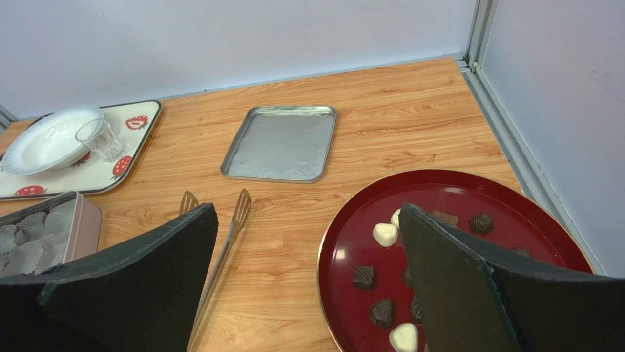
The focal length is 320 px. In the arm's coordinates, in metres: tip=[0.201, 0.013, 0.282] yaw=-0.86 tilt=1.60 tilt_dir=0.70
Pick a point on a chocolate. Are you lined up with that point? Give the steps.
Chocolate: pixel (383, 308)
Spot straight below the gripper: (349, 348)
Error right in the image ≈ 0.042 m
Error up in the image ≈ 0.035 m
Image right, in the arm's axes = (cos(yaw), sin(yaw)) = (cos(-0.86), sin(-0.86)) = (0.652, -0.758)
Image up, in the arm's axes = (-sin(yaw), cos(yaw)) = (0.758, 0.652)
Move = error right * image right + error up * image up = 0.042 * (0.652, -0.758) + 0.035 * (0.758, 0.652) = (0.054, -0.009) m
New position = tip + move = (0.201, 0.013) + (0.054, -0.009) = (0.255, 0.004) m
Length of the move = sqrt(0.054^2 + (-0.009)^2) = 0.055 m
Lined up (within 0.02 m)? 0.055 >= 0.02, so no
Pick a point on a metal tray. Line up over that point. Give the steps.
Metal tray: pixel (279, 150)
Spot straight below the gripper: (349, 348)
Error right in the image ≈ -0.100 m
Error up in the image ≈ 0.326 m
Image right, in the arm's axes = (cos(yaw), sin(yaw)) = (cos(-0.86), sin(-0.86)) = (0.652, -0.758)
Image up, in the arm's axes = (-sin(yaw), cos(yaw)) = (0.758, 0.652)
Move = error right * image right + error up * image up = -0.100 * (0.652, -0.758) + 0.326 * (0.758, 0.652) = (0.182, 0.288) m
New position = tip + move = (0.201, 0.013) + (0.182, 0.288) = (0.383, 0.301) m
Length of the move = sqrt(0.182^2 + 0.288^2) = 0.341 m
Already lined up (within 0.02 m)? 0.341 >= 0.02, so no
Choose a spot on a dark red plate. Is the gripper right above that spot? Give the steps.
Dark red plate: pixel (459, 193)
Spot straight below the gripper: (349, 348)
Error right in the image ≈ 0.174 m
Error up in the image ≈ 0.192 m
Image right, in the arm's axes = (cos(yaw), sin(yaw)) = (cos(-0.86), sin(-0.86)) = (0.652, -0.758)
Image up, in the arm's axes = (-sin(yaw), cos(yaw)) = (0.758, 0.652)
Move = error right * image right + error up * image up = 0.174 * (0.652, -0.758) + 0.192 * (0.758, 0.652) = (0.259, -0.007) m
New position = tip + move = (0.201, 0.013) + (0.259, -0.007) = (0.460, 0.006) m
Length of the move = sqrt(0.259^2 + (-0.007)^2) = 0.259 m
Lined up (within 0.02 m)? 0.259 >= 0.02, so no
